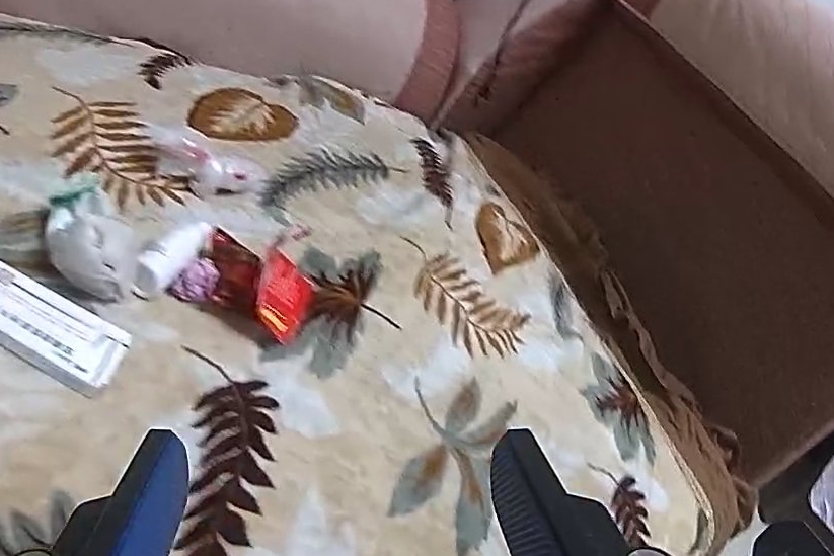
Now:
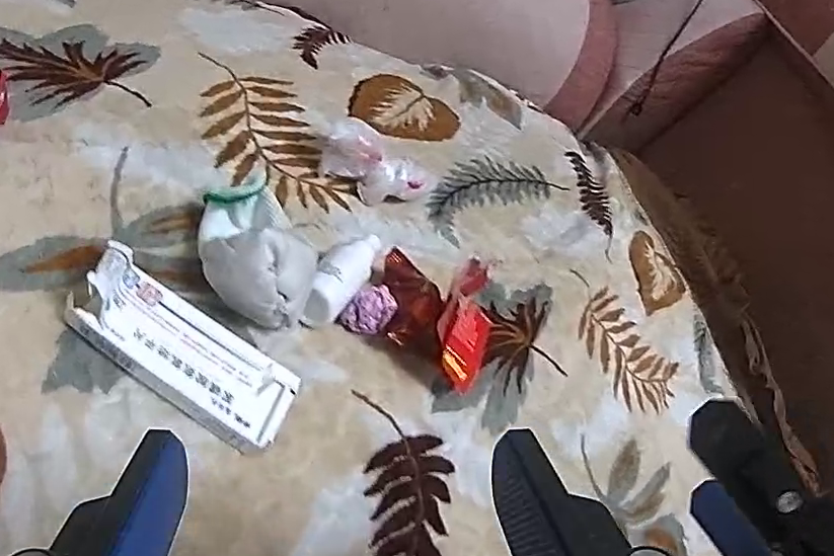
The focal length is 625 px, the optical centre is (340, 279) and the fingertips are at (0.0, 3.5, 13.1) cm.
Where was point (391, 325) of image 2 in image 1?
[214, 290]
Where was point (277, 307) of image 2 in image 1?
[106, 278]
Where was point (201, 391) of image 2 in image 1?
[46, 346]
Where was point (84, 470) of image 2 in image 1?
out of view
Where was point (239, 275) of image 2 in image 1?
[73, 255]
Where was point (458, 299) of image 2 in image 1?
[271, 262]
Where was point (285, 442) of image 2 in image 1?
[121, 386]
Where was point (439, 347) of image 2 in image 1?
[256, 304]
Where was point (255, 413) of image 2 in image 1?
[91, 361]
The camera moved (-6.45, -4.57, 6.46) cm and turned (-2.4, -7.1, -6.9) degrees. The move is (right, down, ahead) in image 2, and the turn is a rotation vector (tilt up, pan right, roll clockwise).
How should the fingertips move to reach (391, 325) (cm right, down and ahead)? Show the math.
Match in image 1: (214, 290)
Lens distortion: small
Corrected for the turn = (214, 290) rotated by (2.4, 7.1, 6.9) degrees = (294, 254)
Disparity in x = 294 - 391 = -97 px
Pixels from centre = 294 - 340 = -46 px
Depth = (focal length · move right - pixels from centre · move ahead) / disparity = (625 · (-6.45) - (-46) · 6.46) / (-97) = (-4031.25 - (-297.16)) / (-97) = -3734.09 / (-97) = 38.5 cm
Right of the camera = (x - centre x) · depth / focal length = (391 - 340) · 38.5 / 625 = 3.1 cm
Down from the camera = (y - centre y) · depth / focal length = (325 - 279) · 38.5 / 625 = 2.8 cm
Offset = (right, down, depth) - fingertips = (3.1, 2.8, 38.5) - (0.0, 3.5, 13.1) = (3.1, -0.7, 25.4) cm
Between the fingers? no
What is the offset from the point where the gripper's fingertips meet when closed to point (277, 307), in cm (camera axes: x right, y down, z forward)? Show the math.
Match in image 1: (106, 278)
Lens distortion: too large to triangulate
Estimated depth ≈ 31.8 cm
Right of the camera = (x - centre x) · depth / focal length = (277 - 340) · 31.8 / 625 = -3.2 cm
Down from the camera = (y - centre y) · depth / focal length = (307 - 279) · 31.8 / 625 = 1.4 cm
Offset = (right, down, depth) - fingertips = (-3.2, 1.4, 31.8) - (0.0, 3.5, 13.1) = (-3.2, -2.1, 18.7) cm
Between the fingers? no
